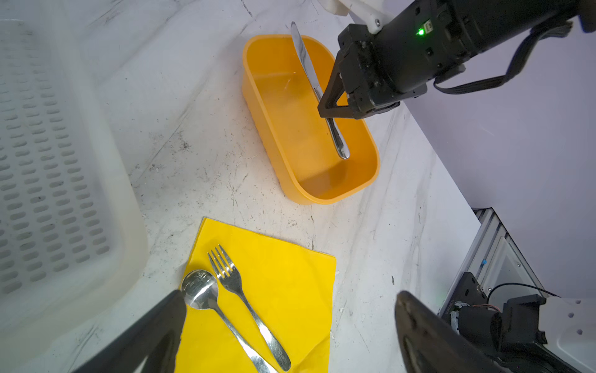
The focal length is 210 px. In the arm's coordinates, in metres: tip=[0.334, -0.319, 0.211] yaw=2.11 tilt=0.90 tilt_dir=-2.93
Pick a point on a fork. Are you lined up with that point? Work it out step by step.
Fork: at (228, 275)
Spot straight below the gripper: (233, 284)
Gap right in the picture: about -0.006 m
Gap up in the picture: about 0.009 m
Picture right, in the arm's axes = (cos(yaw), sin(yaw)) = (cos(2.11), sin(2.11)) = (-0.513, 0.858)
Picture up, in the arm's axes = (-sin(yaw), cos(yaw)) = (-0.858, -0.513)
Move = gap right * picture right + gap up * picture up = -0.006 * (-0.513, 0.858) + 0.009 * (-0.858, -0.513) = (-0.005, -0.010) m
New position = tip + move = (0.334, -0.319) + (-0.005, -0.010) = (0.329, -0.329) m
Distance to move = sqrt((-0.005)^2 + (-0.010)^2) = 0.011 m
Lined up (within 0.02 m)? 0.011 < 0.02, so yes
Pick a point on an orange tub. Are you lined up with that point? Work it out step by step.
Orange tub: at (319, 177)
Spot straight below the gripper: (233, 284)
Gap right in the picture: about 0.126 m
Gap up in the picture: about 0.148 m
Picture right, in the arm's axes = (cos(yaw), sin(yaw)) = (cos(2.11), sin(2.11)) = (-0.513, 0.858)
Picture up, in the arm's axes = (-sin(yaw), cos(yaw)) = (-0.858, -0.513)
Move = gap right * picture right + gap up * picture up = 0.126 * (-0.513, 0.858) + 0.148 * (-0.858, -0.513) = (-0.192, 0.032) m
New position = tip + move = (0.334, -0.319) + (-0.192, 0.032) = (0.142, -0.287) m
Distance to move = sqrt((-0.192)^2 + 0.032^2) = 0.195 m
Lined up (within 0.02 m)? 0.195 >= 0.02, so no
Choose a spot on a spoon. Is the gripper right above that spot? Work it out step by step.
Spoon: at (199, 283)
Spot straight below the gripper: (233, 284)
Gap right in the picture: about -0.038 m
Gap up in the picture: about 0.003 m
Picture right, in the arm's axes = (cos(yaw), sin(yaw)) = (cos(2.11), sin(2.11)) = (-0.513, 0.858)
Picture up, in the arm's axes = (-sin(yaw), cos(yaw)) = (-0.858, -0.513)
Move = gap right * picture right + gap up * picture up = -0.038 * (-0.513, 0.858) + 0.003 * (-0.858, -0.513) = (0.017, -0.034) m
New position = tip + move = (0.334, -0.319) + (0.017, -0.034) = (0.351, -0.353) m
Distance to move = sqrt(0.017^2 + (-0.034)^2) = 0.038 m
Lined up (within 0.02 m)? 0.038 >= 0.02, so no
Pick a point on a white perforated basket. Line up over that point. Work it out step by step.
White perforated basket: at (73, 236)
Spot straight below the gripper: (233, 284)
Gap right in the picture: about -0.159 m
Gap up in the picture: about 0.044 m
Picture right, in the arm's axes = (cos(yaw), sin(yaw)) = (cos(2.11), sin(2.11)) = (-0.513, 0.858)
Picture up, in the arm's axes = (-sin(yaw), cos(yaw)) = (-0.858, -0.513)
Move = gap right * picture right + gap up * picture up = -0.159 * (-0.513, 0.858) + 0.044 * (-0.858, -0.513) = (0.044, -0.159) m
New position = tip + move = (0.334, -0.319) + (0.044, -0.159) = (0.378, -0.478) m
Distance to move = sqrt(0.044^2 + (-0.159)^2) = 0.165 m
Lined up before moving (within 0.02 m)? 0.165 >= 0.02, so no
